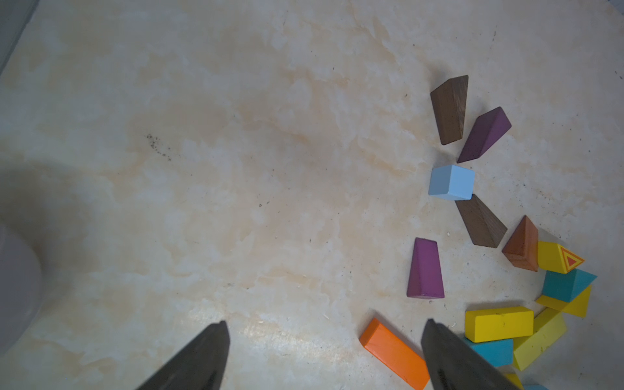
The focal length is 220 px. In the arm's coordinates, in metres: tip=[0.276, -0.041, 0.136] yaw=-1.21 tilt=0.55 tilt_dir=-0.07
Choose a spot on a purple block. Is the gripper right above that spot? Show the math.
Purple block: pixel (425, 286)
Where the gripper would land: (288, 263)
Gap right in the image ~ 0.142 m
Gap up in the image ~ -0.026 m
Image right, in the arm's axes = (cos(yaw), sin(yaw)) = (cos(-1.21), sin(-1.21)) = (0.353, -0.936)
Image up, in the arm's axes = (-sin(yaw), cos(yaw)) = (0.936, 0.353)
Move = gap right * image right + gap up * image up = 0.142 * (0.353, -0.936) + (-0.026) * (0.936, 0.353) = (0.026, -0.142) m
Target = tip + move = (0.276, -0.041) + (0.026, -0.142) = (0.302, -0.183) m
Distance to move = sqrt(0.026**2 + (-0.142)**2) = 0.144 m
Lined up (within 0.02 m)? 0.144 >= 0.02, so no
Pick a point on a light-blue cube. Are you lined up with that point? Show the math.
Light-blue cube: pixel (451, 184)
Where the gripper would land: (288, 263)
Gap right in the image ~ 0.165 m
Gap up in the image ~ 0.075 m
Image right, in the arm's axes = (cos(yaw), sin(yaw)) = (cos(-1.21), sin(-1.21)) = (0.353, -0.936)
Image up, in the arm's axes = (-sin(yaw), cos(yaw)) = (0.936, 0.353)
Move = gap right * image right + gap up * image up = 0.165 * (0.353, -0.936) + 0.075 * (0.936, 0.353) = (0.128, -0.128) m
Target = tip + move = (0.276, -0.041) + (0.128, -0.128) = (0.404, -0.169) m
Distance to move = sqrt(0.128**2 + (-0.128)**2) = 0.181 m
Lined up (within 0.02 m)? 0.181 >= 0.02, so no
